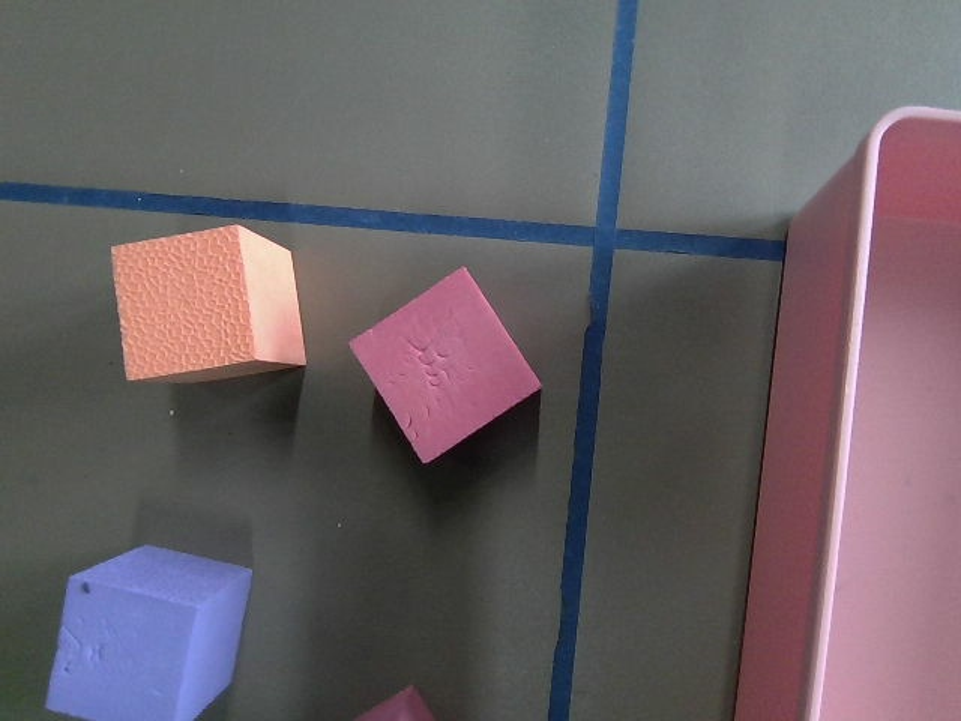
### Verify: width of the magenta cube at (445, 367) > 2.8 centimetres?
yes

